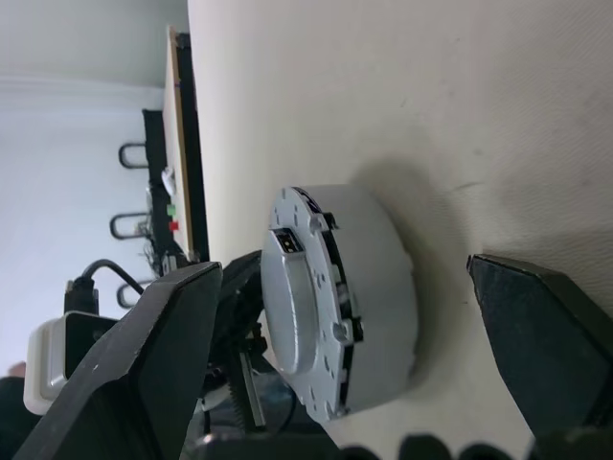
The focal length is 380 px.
Quick check: how far is the spot at pixel x=174, y=440 from the spot at pixel x=504, y=222?
(A) 16 cm (B) 9 cm
B
Which is the closer of the two, the spot at pixel x=174, y=440 or the spot at pixel x=504, y=222?
(A) the spot at pixel x=174, y=440 (B) the spot at pixel x=504, y=222
A
The spot at pixel x=568, y=223 vs the spot at pixel x=250, y=391, which is nearer the lens?
(A) the spot at pixel x=568, y=223 (B) the spot at pixel x=250, y=391
A
Estimate how far the spot at pixel x=250, y=391 lies from the spot at pixel x=461, y=258 in the physical scene.
(A) 28 cm (B) 16 cm
B
